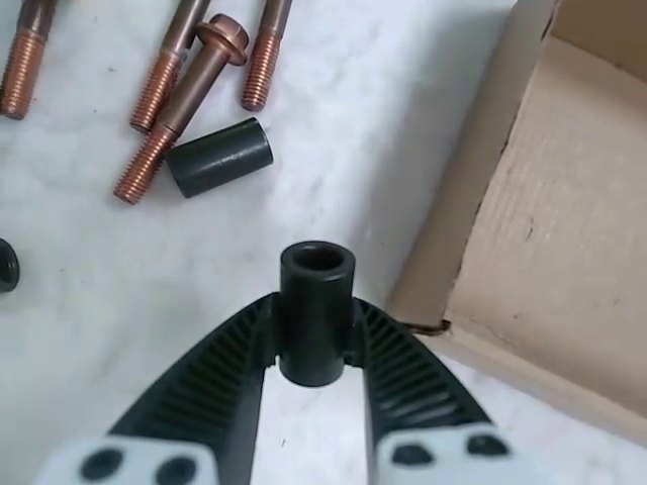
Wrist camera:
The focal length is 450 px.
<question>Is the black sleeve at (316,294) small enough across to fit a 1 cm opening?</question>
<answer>No.</answer>
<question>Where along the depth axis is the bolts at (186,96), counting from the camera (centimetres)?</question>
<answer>Approx. 16.6 cm.</answer>
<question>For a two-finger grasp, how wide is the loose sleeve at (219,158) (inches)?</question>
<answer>Approx. 0.7 in.</answer>
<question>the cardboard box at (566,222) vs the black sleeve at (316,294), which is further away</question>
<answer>The cardboard box.</answer>
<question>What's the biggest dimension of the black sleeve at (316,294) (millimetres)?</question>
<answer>Approx. 40 mm.</answer>
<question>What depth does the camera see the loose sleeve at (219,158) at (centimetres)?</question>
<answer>Approx. 16.1 cm.</answer>
